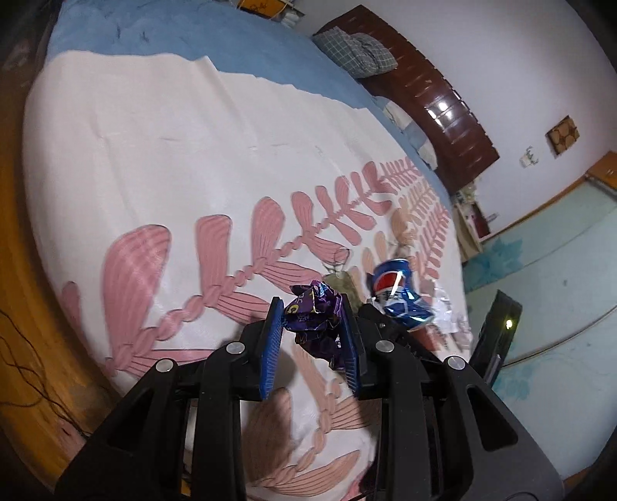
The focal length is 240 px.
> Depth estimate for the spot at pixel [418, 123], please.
148.9 centimetres
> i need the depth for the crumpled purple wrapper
10.3 centimetres
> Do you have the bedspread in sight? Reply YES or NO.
YES
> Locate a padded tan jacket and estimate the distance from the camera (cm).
no padded tan jacket visible
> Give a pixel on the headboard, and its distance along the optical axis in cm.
[435, 96], 136.9 centimetres
